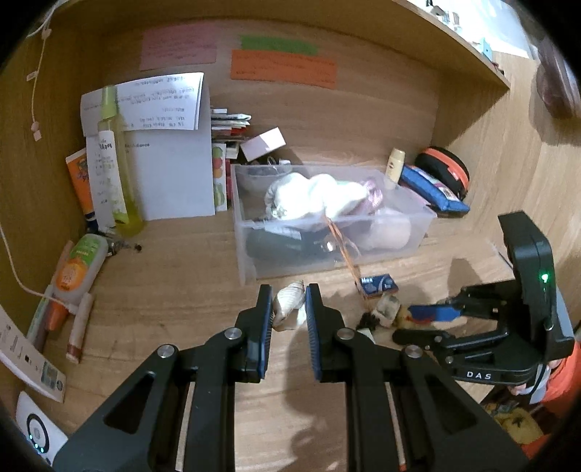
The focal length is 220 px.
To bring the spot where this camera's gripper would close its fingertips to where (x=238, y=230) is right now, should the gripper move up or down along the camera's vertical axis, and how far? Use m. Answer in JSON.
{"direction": "up", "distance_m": 0.039}

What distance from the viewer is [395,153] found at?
456 millimetres

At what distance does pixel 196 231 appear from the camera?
30.1cm

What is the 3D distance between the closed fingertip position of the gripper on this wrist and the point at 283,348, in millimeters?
78

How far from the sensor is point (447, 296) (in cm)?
23.3

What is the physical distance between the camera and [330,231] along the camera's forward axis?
0.725 feet

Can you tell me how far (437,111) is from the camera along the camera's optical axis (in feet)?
1.45

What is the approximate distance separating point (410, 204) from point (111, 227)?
1.507 feet

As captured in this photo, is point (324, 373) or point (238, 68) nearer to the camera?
point (324, 373)

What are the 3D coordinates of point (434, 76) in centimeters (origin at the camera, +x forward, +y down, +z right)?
(37.9, -41.6, 37.8)

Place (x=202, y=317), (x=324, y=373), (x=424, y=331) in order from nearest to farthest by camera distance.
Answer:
(x=324, y=373) < (x=424, y=331) < (x=202, y=317)

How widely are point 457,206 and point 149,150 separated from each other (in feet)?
1.90

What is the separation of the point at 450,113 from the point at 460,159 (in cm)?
14.4

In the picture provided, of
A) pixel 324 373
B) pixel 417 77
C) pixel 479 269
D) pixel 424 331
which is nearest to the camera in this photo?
pixel 324 373

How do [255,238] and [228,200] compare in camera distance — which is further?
[228,200]

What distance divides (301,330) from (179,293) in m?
0.13

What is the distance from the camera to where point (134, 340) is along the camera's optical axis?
0.504 feet

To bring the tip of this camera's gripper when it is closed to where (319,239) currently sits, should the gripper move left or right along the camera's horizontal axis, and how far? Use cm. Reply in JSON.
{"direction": "right", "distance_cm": 2.9}

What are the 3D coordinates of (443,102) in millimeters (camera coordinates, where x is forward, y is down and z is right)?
(413, -354, 409)

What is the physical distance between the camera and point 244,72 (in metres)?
0.32

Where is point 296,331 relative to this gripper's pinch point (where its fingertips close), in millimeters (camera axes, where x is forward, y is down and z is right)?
(61, 54, 6)

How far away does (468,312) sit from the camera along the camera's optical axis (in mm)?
158

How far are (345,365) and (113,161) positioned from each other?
31.5cm

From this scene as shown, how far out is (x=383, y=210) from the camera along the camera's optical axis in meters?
0.26

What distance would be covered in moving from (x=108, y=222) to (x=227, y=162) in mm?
215

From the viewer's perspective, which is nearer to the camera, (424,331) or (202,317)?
(424,331)

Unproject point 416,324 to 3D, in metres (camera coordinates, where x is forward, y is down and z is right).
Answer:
(0.188, 0.092, 0.129)
